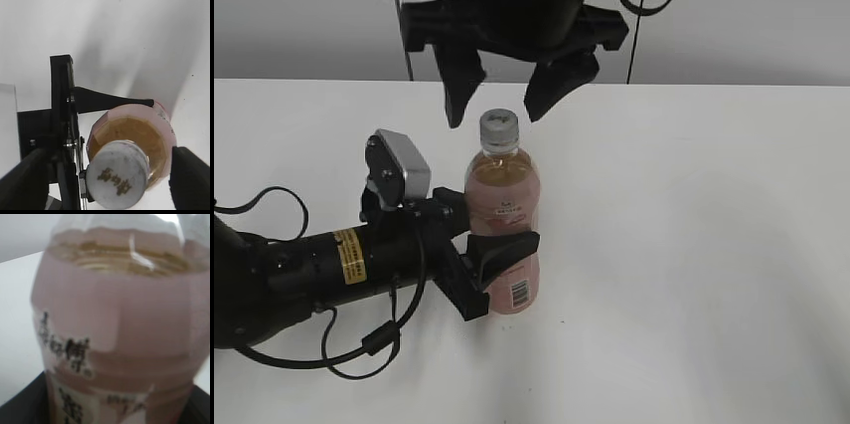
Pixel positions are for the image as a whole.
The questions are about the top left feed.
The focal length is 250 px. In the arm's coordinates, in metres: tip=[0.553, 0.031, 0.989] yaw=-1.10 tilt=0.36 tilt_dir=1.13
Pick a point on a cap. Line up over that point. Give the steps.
Cap: pixel (118, 175)
Going straight down, the gripper lands at: (110, 166)
Error right in the image ≈ 0.006 m
Error up in the image ≈ -0.002 m
Image right, in the arm's axes = (cos(yaw), sin(yaw)) = (cos(-1.10), sin(-1.10)) = (0.454, -0.891)
Image up, in the arm's axes = (-sin(yaw), cos(yaw)) = (0.891, 0.454)
Move = error right · image right + error up · image up = 0.006 · (0.454, -0.891) + (-0.002) · (0.891, 0.454) = (0.001, -0.006) m
Target = tip + move = (0.553, 0.031) + (0.001, -0.006) = (0.554, 0.025) m
Length of the move = √(0.001² + (-0.006)²) = 0.006 m
Lined up to begin with (within 0.02 m)? 0.006 < 0.02, so yes
